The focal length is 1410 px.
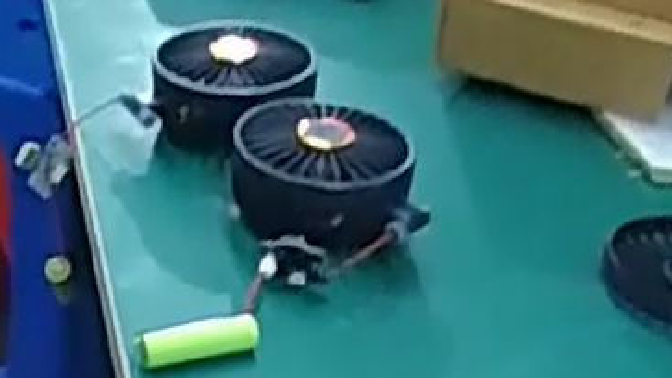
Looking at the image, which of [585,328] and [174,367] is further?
[585,328]

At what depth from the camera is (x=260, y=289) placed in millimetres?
632

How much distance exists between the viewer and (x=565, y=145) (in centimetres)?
78.3

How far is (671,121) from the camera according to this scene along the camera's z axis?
0.80 m

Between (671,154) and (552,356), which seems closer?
(552,356)

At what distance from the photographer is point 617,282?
2.218 ft

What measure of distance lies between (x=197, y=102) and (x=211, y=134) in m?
0.02

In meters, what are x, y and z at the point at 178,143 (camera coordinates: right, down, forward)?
(-0.081, -0.023, 0.724)

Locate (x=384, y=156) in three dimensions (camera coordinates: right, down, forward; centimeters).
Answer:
(2.3, -1.5, 67.3)

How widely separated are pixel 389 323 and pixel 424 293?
0.03m

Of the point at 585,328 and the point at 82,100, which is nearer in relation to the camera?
the point at 585,328

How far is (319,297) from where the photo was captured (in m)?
0.63

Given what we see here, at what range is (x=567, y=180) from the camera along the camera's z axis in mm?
744

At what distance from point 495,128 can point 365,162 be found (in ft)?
0.51

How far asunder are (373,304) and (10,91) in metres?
0.76

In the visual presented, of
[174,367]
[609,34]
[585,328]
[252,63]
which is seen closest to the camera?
[174,367]

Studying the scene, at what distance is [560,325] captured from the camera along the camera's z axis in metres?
0.64

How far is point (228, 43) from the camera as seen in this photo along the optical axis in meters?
0.75

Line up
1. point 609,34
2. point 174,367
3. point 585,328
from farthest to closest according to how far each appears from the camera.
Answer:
point 609,34, point 585,328, point 174,367

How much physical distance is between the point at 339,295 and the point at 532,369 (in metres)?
0.09

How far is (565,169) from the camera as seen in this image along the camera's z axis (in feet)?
2.48

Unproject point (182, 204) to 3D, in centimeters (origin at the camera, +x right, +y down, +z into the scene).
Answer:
(-7.8, 0.8, 71.1)

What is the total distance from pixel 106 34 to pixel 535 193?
0.29 m
